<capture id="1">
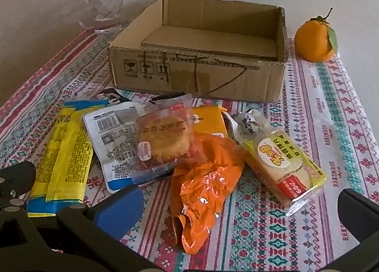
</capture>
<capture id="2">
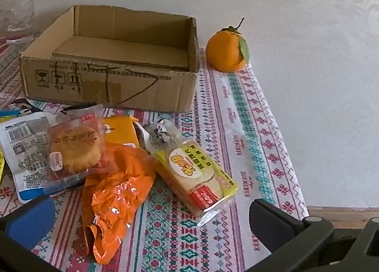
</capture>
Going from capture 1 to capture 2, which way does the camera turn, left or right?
right
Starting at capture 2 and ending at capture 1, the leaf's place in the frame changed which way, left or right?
right
